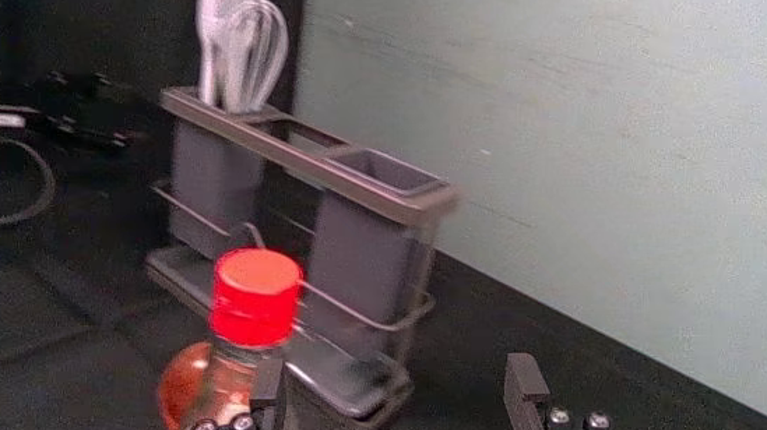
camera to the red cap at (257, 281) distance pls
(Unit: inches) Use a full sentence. Relative to the camera, the red cap at (257, 281) sits at a depth of 7 inches.
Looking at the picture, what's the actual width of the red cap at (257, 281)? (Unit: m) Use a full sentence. From the image, the width of the red cap at (257, 281) is estimated at 0.03 metres.
